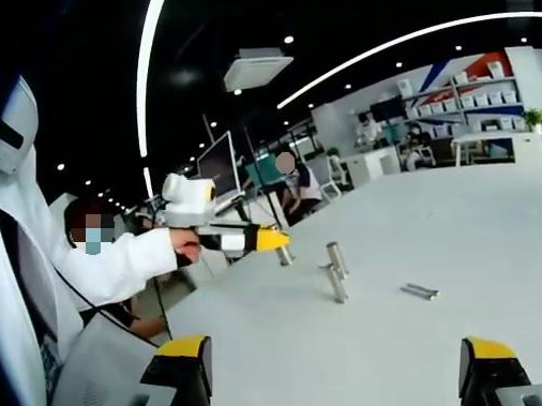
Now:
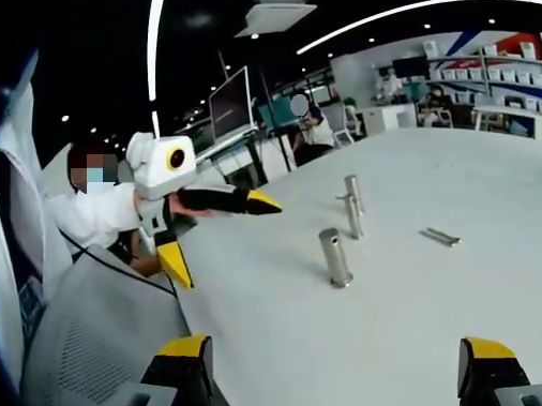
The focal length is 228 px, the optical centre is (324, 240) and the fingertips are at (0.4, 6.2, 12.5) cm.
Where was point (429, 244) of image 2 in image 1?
[410, 300]
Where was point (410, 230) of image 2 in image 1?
[392, 288]
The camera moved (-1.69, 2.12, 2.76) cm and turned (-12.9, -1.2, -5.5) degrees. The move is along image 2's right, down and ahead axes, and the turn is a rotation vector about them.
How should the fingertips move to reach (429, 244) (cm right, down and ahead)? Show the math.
Match in image 1: (410, 300)
Lens distortion: too large to triangulate
Depth ~ 26.2 cm
Right of the camera ~ 13.1 cm
Down from the camera ~ 0.6 cm
Offset = (right, down, depth) - fingertips = (13.1, 0.6, 26.2) - (0.4, 6.2, 12.5) = (12.7, -5.6, 13.7) cm
Between the fingers? no
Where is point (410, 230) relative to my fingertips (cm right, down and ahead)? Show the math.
Match in image 1: (392, 288)
Lens distortion: too large to triangulate
Depth ~ 29.8 cm
Right of the camera ~ 11.9 cm
Down from the camera ~ -1.3 cm
Offset = (right, down, depth) - fingertips = (11.9, -1.3, 29.8) - (0.4, 6.2, 12.5) = (11.5, -7.5, 17.3) cm
Between the fingers? no
